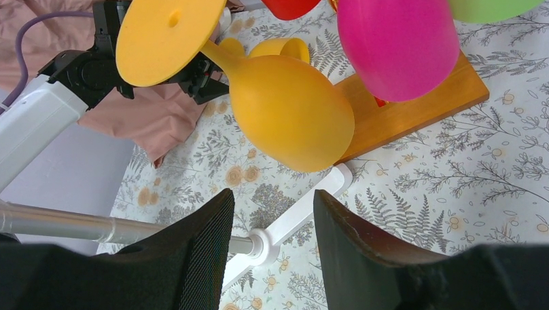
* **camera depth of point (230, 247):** 40.3 centimetres
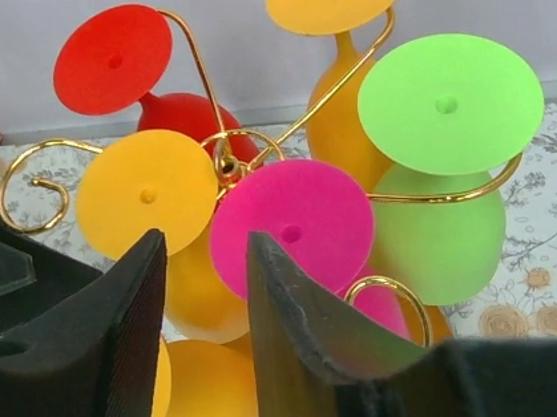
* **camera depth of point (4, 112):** 73.5 centimetres
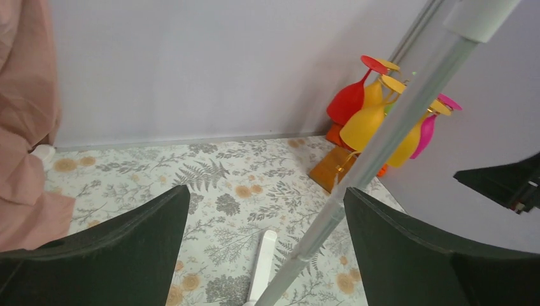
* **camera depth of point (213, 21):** 56.0 centimetres
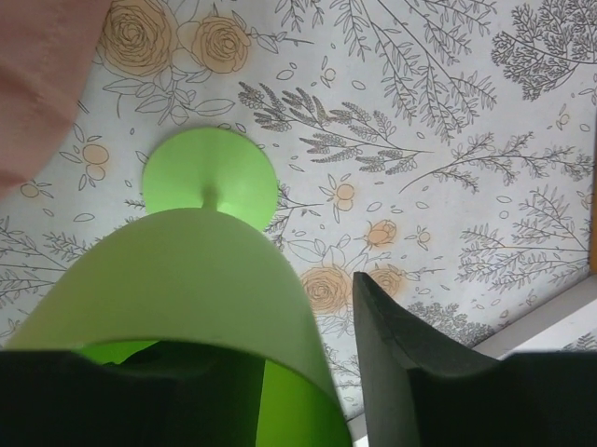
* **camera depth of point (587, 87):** 22.6 centimetres
